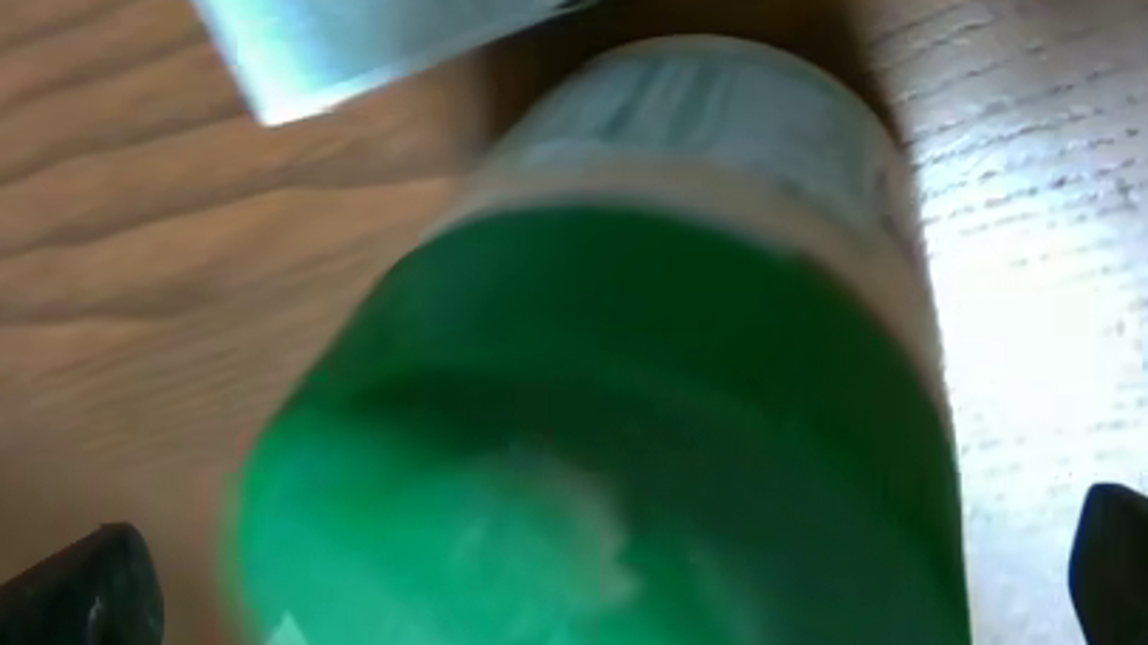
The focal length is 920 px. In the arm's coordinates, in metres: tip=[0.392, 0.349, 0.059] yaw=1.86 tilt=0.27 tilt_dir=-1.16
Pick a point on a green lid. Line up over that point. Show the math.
Green lid: at (595, 527)
Spot straight below the gripper: (589, 590)
Offset right in the image ≈ 0.005 m
Offset up in the image ≈ 0.025 m
Image right, in the arm's axes = (cos(yaw), sin(yaw)) = (cos(1.86), sin(1.86)) = (-0.285, 0.958)
Image up, in the arm's axes = (-sin(yaw), cos(yaw)) = (-0.958, -0.285)
Move = offset right × image right + offset up × image up = 0.005 × (-0.285, 0.958) + 0.025 × (-0.958, -0.285) = (-0.025, -0.002) m
Goal = tip + move = (0.392, 0.349) + (-0.025, -0.002) = (0.367, 0.347) m
Length of the move = √((-0.025)² + (-0.002)²) = 0.025 m
Lined up to begin with (within 0.02 m)? 0.025 ≥ 0.02, so no
